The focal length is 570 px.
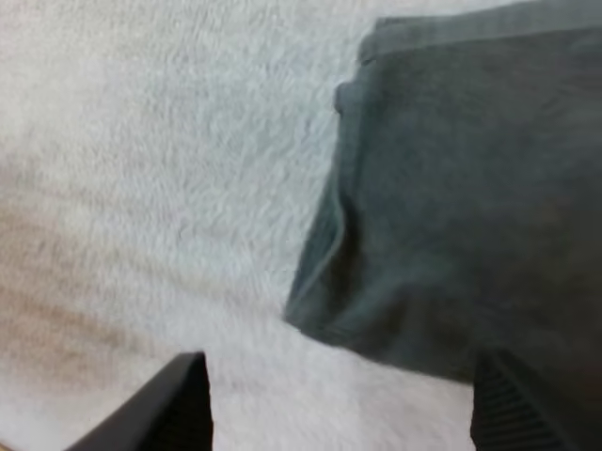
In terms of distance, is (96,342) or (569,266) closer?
(569,266)

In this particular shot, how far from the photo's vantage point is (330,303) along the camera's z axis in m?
0.281

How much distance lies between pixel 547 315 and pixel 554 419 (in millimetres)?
158

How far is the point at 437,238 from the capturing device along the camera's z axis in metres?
0.258

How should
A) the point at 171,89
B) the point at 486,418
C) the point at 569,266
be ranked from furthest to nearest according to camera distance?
1. the point at 171,89
2. the point at 569,266
3. the point at 486,418

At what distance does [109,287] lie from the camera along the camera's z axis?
1.205 ft

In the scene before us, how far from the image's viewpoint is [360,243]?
10.87 inches

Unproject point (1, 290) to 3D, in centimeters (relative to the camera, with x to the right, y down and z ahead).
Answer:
(-22.3, 4.1, 42.0)

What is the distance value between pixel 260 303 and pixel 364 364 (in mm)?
67

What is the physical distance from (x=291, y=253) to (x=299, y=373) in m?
0.063

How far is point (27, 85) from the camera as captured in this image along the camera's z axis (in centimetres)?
41.7

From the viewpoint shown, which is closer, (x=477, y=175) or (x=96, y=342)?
(x=477, y=175)

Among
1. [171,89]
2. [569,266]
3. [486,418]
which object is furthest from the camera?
[171,89]

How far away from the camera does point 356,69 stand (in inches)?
11.32

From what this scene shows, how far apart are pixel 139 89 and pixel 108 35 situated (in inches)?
1.94

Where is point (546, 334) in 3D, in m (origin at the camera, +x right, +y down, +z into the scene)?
(0.097, 0.041, 0.236)

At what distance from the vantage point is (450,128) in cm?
25.8

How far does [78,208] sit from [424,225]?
0.241 meters

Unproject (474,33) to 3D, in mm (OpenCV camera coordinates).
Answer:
(75, -90, 259)

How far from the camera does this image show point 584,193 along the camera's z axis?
233mm

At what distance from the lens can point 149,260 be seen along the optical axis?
351 mm

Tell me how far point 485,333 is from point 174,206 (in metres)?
0.193
